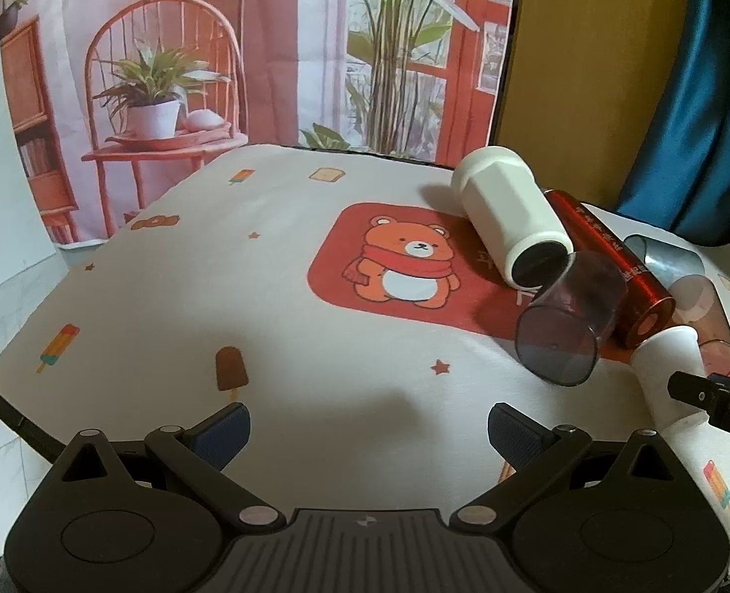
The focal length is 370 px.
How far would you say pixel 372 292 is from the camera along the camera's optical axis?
0.296 m

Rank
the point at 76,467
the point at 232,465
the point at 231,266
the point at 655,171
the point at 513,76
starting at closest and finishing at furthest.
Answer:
the point at 76,467, the point at 232,465, the point at 231,266, the point at 655,171, the point at 513,76

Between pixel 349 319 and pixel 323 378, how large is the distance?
5.6cm

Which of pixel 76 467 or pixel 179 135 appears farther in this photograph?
pixel 179 135

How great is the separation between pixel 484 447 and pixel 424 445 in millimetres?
37

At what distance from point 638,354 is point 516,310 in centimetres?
11.0

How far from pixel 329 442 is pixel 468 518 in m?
0.153

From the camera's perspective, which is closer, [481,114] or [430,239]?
[430,239]

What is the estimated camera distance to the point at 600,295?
0.722ft

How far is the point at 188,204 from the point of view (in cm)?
40.3

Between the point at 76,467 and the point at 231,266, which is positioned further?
the point at 231,266

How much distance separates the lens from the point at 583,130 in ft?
1.656

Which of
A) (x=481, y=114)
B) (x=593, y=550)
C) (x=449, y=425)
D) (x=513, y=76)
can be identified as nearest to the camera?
(x=593, y=550)

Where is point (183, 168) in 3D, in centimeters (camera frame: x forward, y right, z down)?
(73.2, -40.7, -29.3)

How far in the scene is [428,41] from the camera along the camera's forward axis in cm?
55.3

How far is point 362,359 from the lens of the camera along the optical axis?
0.805ft

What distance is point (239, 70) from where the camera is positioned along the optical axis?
0.597 m

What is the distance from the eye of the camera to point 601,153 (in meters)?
0.494

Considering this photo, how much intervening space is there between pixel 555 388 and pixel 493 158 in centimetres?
22.3

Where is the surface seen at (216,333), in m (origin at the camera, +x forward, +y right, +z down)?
(0.253, -0.108, 0.026)

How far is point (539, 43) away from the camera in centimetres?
48.8

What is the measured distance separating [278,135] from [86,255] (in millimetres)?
719

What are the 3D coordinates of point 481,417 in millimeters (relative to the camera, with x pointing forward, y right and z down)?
(215, 73, 75)
